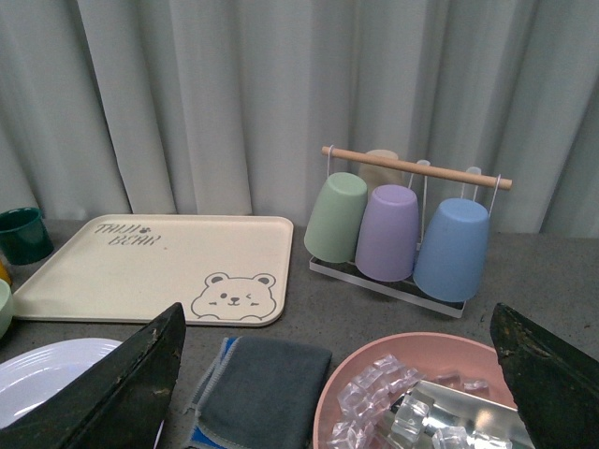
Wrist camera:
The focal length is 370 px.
Please estimate how far the plate at pixel (47, 375) lies ahead of the gripper tips along its pointing axis.
0.185 m.

How far across, left or right, is the plate at pixel (47, 375) from the jaws?
0.277 m to the left.

Find how much the plate at pixel (47, 375) is above or below the end effector axis, per the wrist camera.
0.262 m down.

